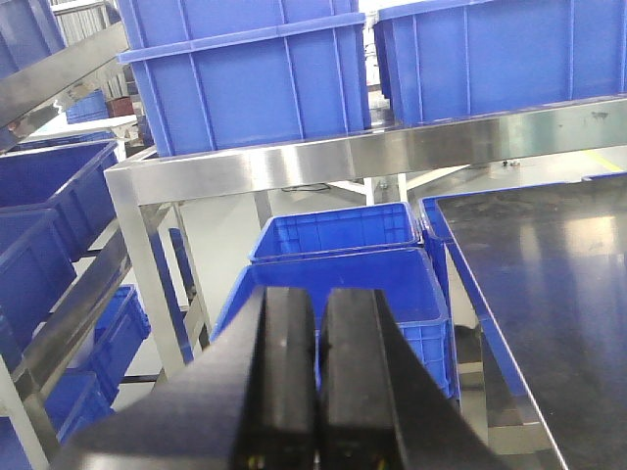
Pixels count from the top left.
Q1. If you measured from the camera, would the spot at [241, 22] or the spot at [392, 240] be closer? Return JSON.
A1. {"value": "spot at [241, 22]"}

Q2. If you measured from the camera, would the spot at [607, 57] or the spot at [259, 388] be closer? Return JSON.
A2. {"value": "spot at [259, 388]"}

Q3. If you measured from the camera, would the spot at [38, 64] or the spot at [234, 135] be closer? Return JSON.
A3. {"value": "spot at [234, 135]"}

Q4. Is the camera more than 40 cm away from the spot at [64, 210]? Return JSON.
A4. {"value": true}

Q5. Straight-line distance, the spot at [392, 240] to the spot at [64, 210], in centimeters? Return JSON.
A5. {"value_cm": 88.0}

